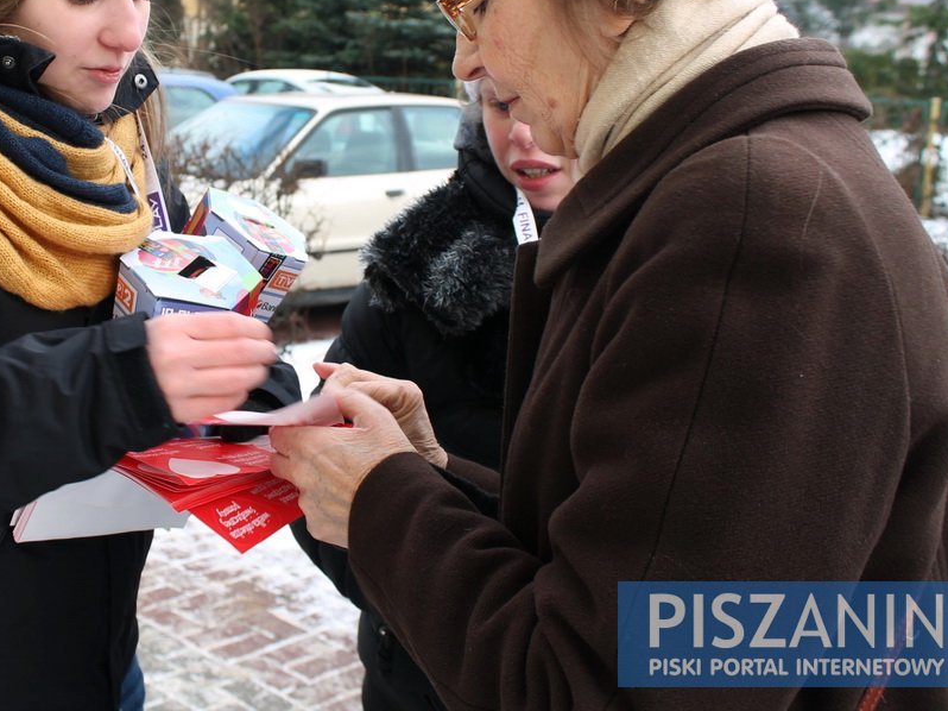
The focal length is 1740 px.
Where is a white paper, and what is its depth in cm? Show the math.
Position in the image: (94, 510)
Edges: (14, 518), (188, 513)
Size in the image = sqrt((188 - 14)^2 + (518 - 513)^2) = 174 px
True size: about 18.9 cm
Distance = focal length * true size / size in the image = 1740 * 18.9 / 174 = 189.0 cm
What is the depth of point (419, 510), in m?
1.74
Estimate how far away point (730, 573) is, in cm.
146.3
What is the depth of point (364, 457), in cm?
183.8
